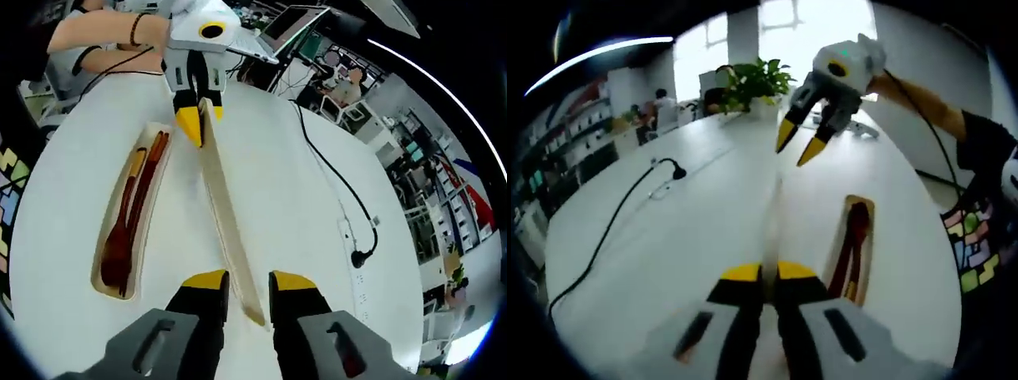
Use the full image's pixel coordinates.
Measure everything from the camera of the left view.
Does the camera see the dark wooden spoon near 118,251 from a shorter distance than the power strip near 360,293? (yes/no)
yes
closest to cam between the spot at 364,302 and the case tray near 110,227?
the case tray near 110,227
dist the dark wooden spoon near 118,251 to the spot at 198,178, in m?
0.14 meters
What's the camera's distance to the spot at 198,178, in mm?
237 millimeters
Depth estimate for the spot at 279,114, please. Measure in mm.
457 millimeters
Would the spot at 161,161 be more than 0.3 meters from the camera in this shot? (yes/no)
no
